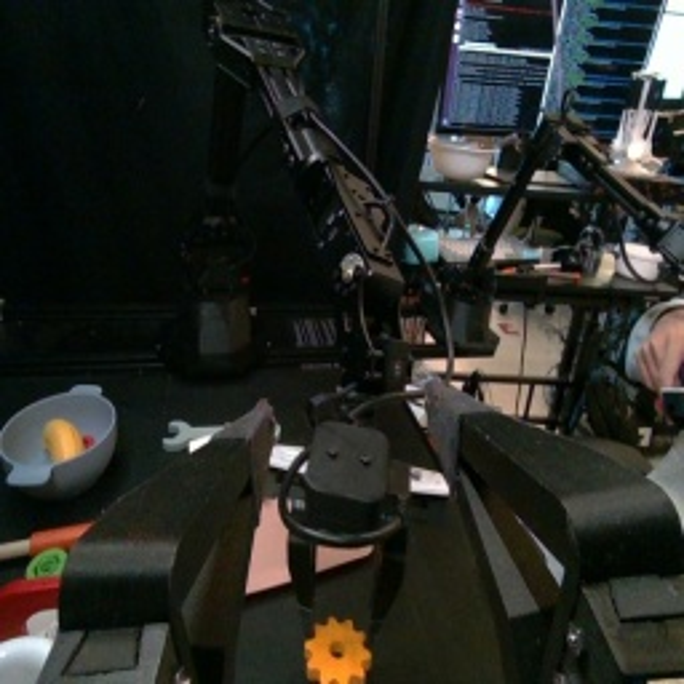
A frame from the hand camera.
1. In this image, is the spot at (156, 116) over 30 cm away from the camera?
Yep.
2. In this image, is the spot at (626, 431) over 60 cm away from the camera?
Yep.
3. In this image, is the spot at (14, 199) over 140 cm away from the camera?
Nope.
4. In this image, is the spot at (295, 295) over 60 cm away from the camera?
Yep.
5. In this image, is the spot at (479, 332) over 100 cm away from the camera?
Nope.
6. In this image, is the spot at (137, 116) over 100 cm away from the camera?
Nope.
